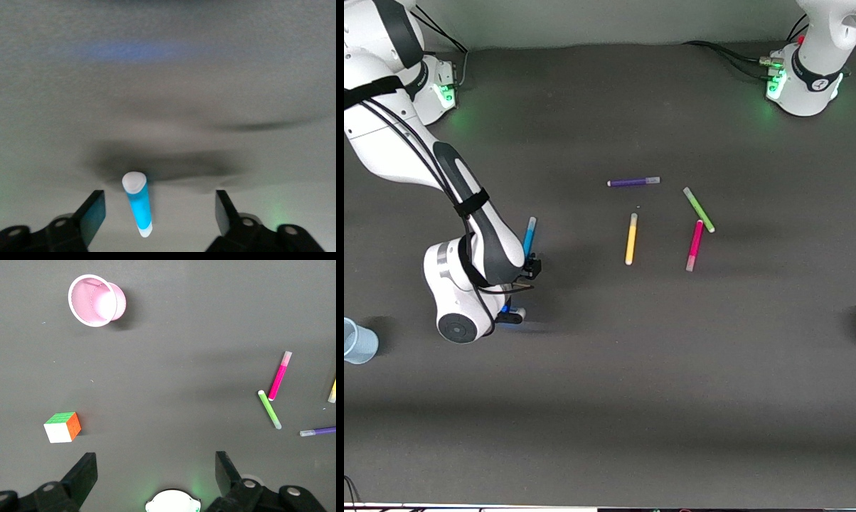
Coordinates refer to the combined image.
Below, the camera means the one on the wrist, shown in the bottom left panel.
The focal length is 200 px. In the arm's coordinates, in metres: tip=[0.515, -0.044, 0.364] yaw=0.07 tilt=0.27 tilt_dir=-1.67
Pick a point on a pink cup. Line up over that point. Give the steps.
Pink cup: at (97, 300)
Going straight down, the gripper lands at: (171, 362)
Error right in the picture ≈ -0.166 m
Error up in the picture ≈ 0.149 m
Picture right, in the arm's axes = (cos(yaw), sin(yaw)) = (cos(0.07), sin(0.07)) = (0.998, 0.070)
Picture up, in the arm's axes = (-sin(yaw), cos(yaw)) = (-0.070, 0.998)
Move = error right × picture right + error up × picture up = -0.166 × (0.998, 0.070) + 0.149 × (-0.070, 0.998) = (-0.176, 0.137) m
Goal = tip + move = (0.515, -0.044) + (-0.176, 0.137) = (0.339, 0.093) m
Distance to move = √((-0.176)² + 0.137²) = 0.223 m
Lined up before the move (within 0.02 m)? 0.223 ≥ 0.02, so no
